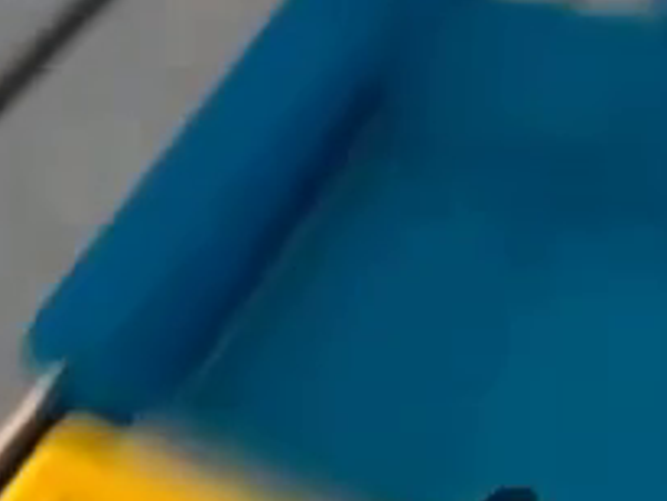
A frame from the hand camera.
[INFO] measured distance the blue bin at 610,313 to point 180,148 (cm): 14.4
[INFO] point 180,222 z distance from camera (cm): 36.0
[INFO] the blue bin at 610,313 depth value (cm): 33.3
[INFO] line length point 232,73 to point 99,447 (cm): 12.5
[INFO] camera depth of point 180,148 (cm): 35.3
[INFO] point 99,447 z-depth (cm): 31.8
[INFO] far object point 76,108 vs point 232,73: point 76,108
